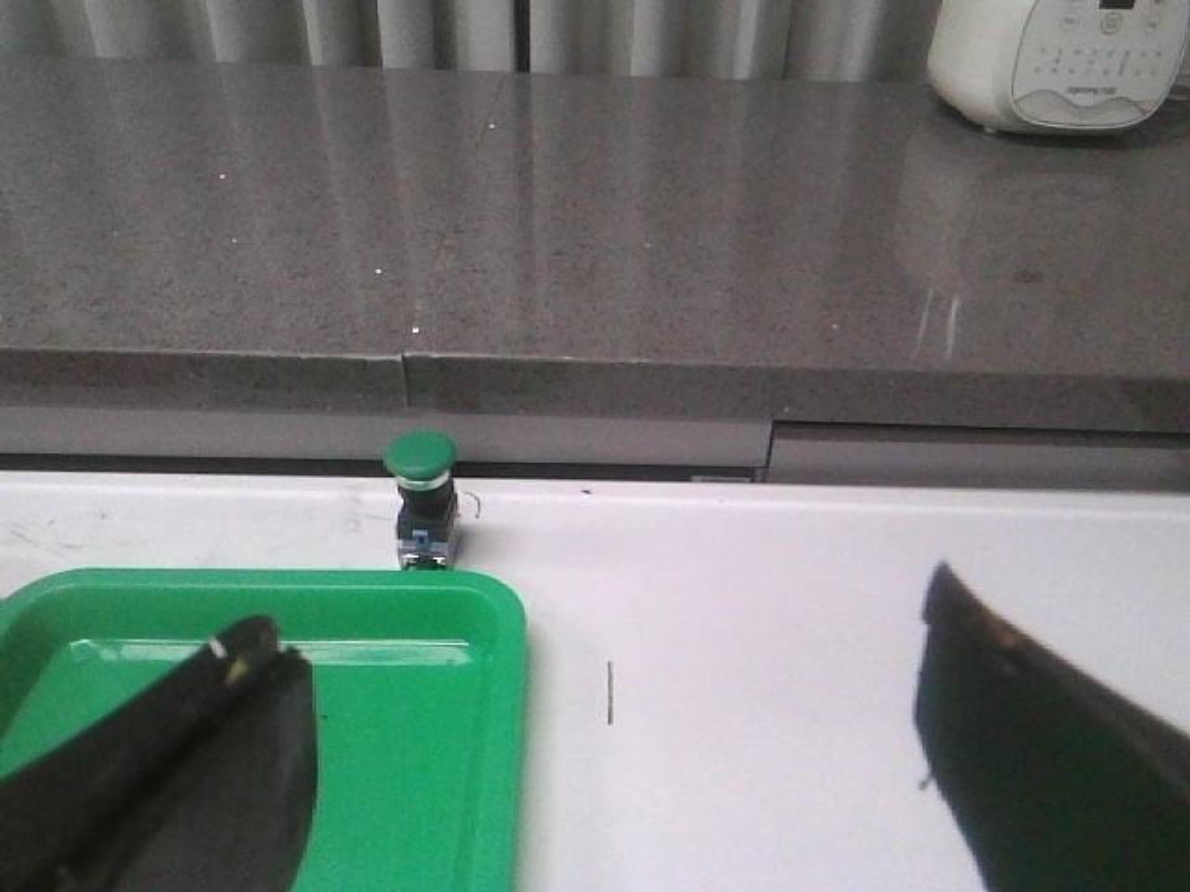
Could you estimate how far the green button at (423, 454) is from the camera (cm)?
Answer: 48.8 cm or so.
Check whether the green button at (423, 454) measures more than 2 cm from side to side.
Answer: Yes
